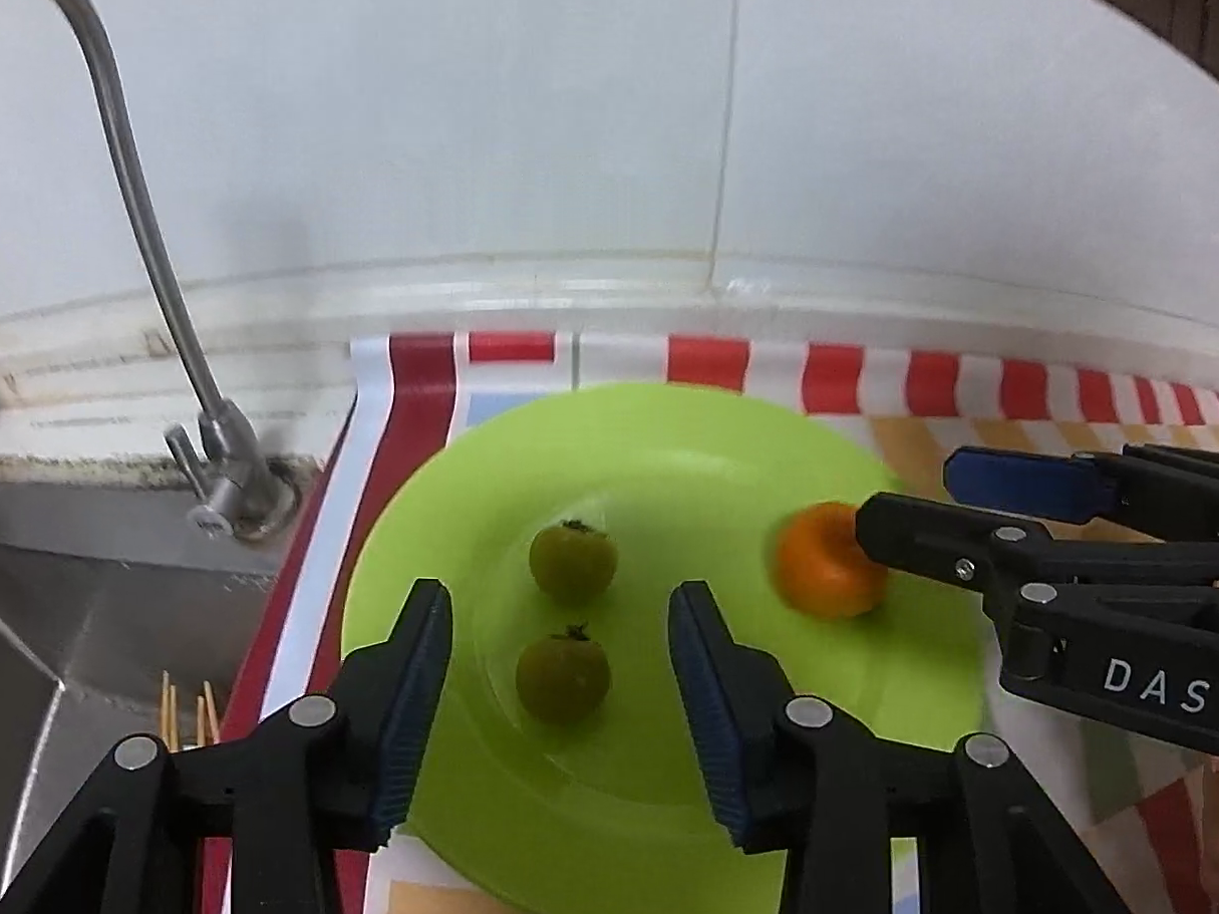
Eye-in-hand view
Would the small tan round fruit at (x=564, y=675) go between two walls 5.1 centimeters apart? -> yes
Tell me how far into the scene the small tan round fruit at (x=564, y=675) sits, measured from the camera. Report lengths in cm. -> around 16.5 centimeters
Distance of the green plate from the lens (cm)? -> around 14.4 centimeters
